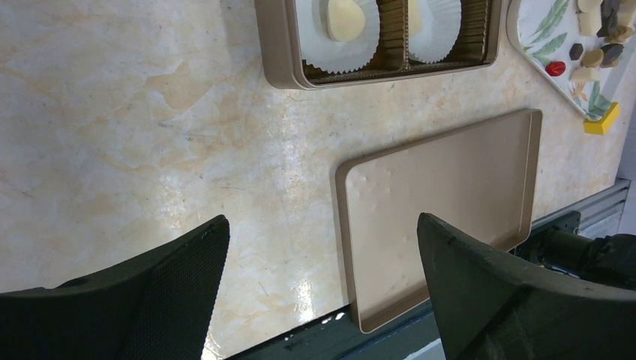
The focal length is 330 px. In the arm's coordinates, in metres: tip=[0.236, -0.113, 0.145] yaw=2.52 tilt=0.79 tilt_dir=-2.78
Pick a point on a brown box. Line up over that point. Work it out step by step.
Brown box: pixel (290, 74)
Spot straight below the gripper: (242, 170)
Gap right in the picture ≈ 0.021 m
Gap up in the picture ≈ 0.072 m
Picture right, in the arm's axes = (cos(yaw), sin(yaw)) = (cos(2.52), sin(2.52)) = (-0.813, 0.582)
Picture up, in the arm's axes = (-sin(yaw), cos(yaw)) = (-0.582, -0.813)
Move = gap right * picture right + gap up * picture up = 0.021 * (-0.813, 0.582) + 0.072 * (-0.582, -0.813) = (-0.059, -0.046) m
New position = tip + move = (0.236, -0.113) + (-0.059, -0.046) = (0.177, -0.159) m
Length of the move = sqrt((-0.059)^2 + (-0.046)^2) = 0.075 m
Lined up before moving (within 0.02 m)? 0.075 >= 0.02, so no
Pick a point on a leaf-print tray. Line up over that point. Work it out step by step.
Leaf-print tray: pixel (544, 34)
Spot straight below the gripper: (242, 170)
Gap right in the picture ≈ 0.384 m
Gap up in the picture ≈ 0.140 m
Picture right, in the arm's axes = (cos(yaw), sin(yaw)) = (cos(2.52), sin(2.52)) = (-0.813, 0.582)
Picture up, in the arm's axes = (-sin(yaw), cos(yaw)) = (-0.582, -0.813)
Move = gap right * picture right + gap up * picture up = 0.384 * (-0.813, 0.582) + 0.140 * (-0.582, -0.813) = (-0.394, 0.110) m
New position = tip + move = (0.236, -0.113) + (-0.394, 0.110) = (-0.158, -0.003) m
Length of the move = sqrt((-0.394)^2 + 0.110^2) = 0.409 m
Lined up before moving (within 0.02 m)? 0.409 >= 0.02, so no
